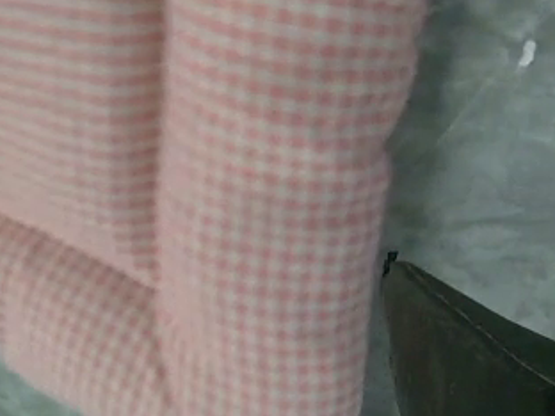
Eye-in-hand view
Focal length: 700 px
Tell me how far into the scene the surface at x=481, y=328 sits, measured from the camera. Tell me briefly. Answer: Estimated at 0.105 metres.
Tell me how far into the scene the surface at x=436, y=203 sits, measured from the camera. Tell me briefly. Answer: Estimated at 0.235 metres.
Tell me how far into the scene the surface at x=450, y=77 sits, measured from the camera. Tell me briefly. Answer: Estimated at 0.215 metres.
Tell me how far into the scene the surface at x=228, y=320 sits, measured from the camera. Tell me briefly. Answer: Estimated at 0.222 metres.
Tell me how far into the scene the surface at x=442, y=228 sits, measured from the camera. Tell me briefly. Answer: Estimated at 0.238 metres.
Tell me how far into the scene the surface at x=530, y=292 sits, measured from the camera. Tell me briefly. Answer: Estimated at 0.237 metres.
